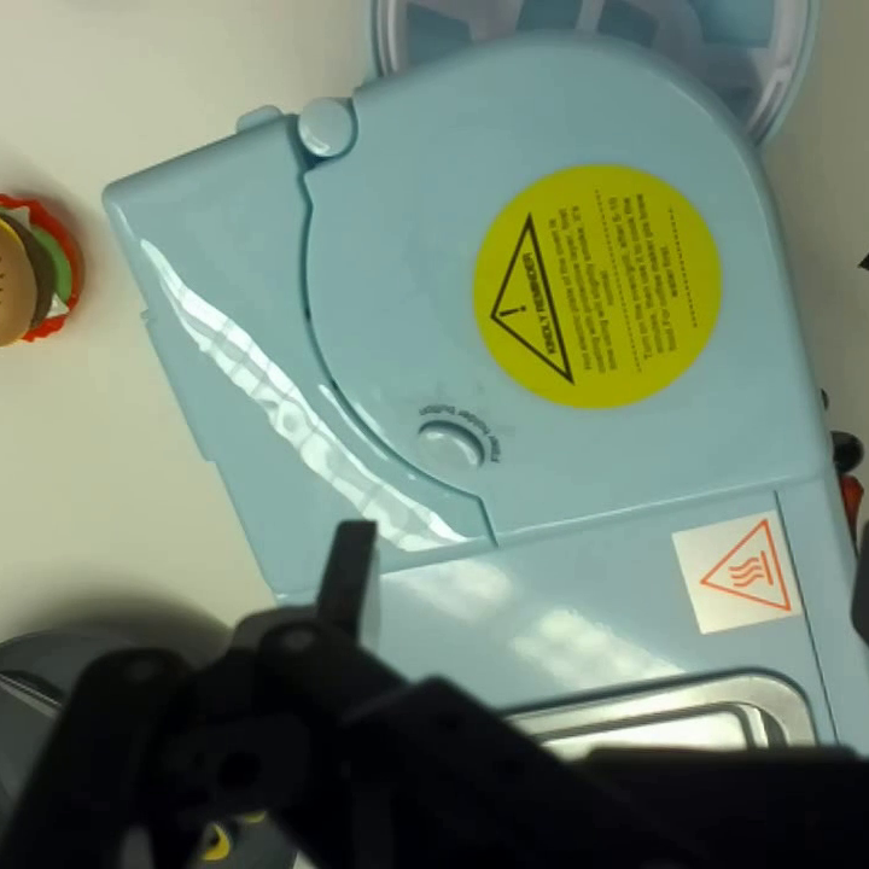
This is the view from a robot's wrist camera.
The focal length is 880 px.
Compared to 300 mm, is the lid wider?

no

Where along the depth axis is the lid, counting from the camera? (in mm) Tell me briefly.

The depth of the lid is 245 mm.

